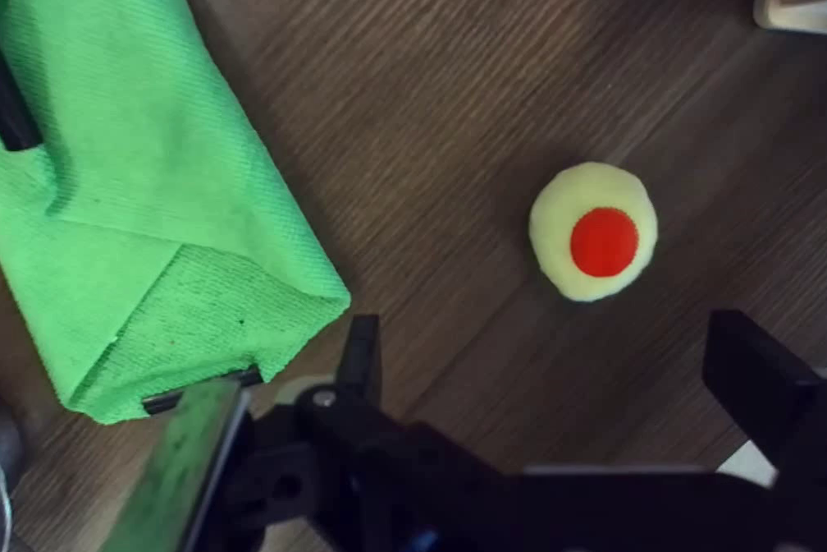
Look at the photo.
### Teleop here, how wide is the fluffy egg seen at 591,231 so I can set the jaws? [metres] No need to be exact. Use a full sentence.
Measured across, the fluffy egg seen at 591,231 comes to 0.05 m.

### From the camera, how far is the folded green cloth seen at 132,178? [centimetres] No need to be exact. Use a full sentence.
The camera is separated from the folded green cloth seen at 132,178 by 22 cm.

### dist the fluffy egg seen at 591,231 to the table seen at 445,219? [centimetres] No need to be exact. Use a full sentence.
The real-world distance between the fluffy egg seen at 591,231 and the table seen at 445,219 is approximately 6 cm.

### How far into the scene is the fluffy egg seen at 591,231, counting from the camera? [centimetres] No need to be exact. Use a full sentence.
The fluffy egg seen at 591,231 is at a depth of 24 cm.

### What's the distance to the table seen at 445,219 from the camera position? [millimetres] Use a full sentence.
Looking through the camera, the table seen at 445,219 is about 256 mm away.

